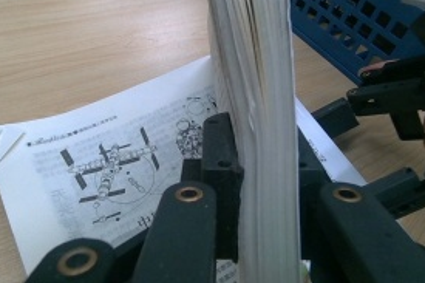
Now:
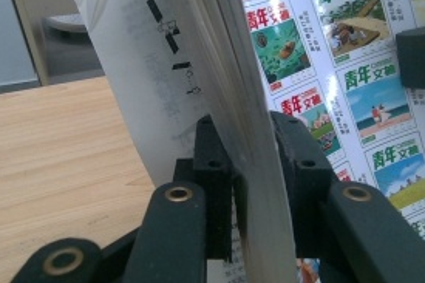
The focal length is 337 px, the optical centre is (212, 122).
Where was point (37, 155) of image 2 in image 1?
out of view
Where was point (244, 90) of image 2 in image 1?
moved
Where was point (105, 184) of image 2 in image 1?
out of view
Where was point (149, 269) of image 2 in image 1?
on the gripper
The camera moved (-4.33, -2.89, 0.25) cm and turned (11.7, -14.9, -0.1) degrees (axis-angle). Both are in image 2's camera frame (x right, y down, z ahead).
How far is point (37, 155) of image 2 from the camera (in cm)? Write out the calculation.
Same point in image 1: out of view, so can't triangulate
Depth ~ 29.3 cm
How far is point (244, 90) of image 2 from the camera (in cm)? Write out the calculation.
Same point in image 1: it moved, so can't triangulate
Depth ~ 7.8 cm
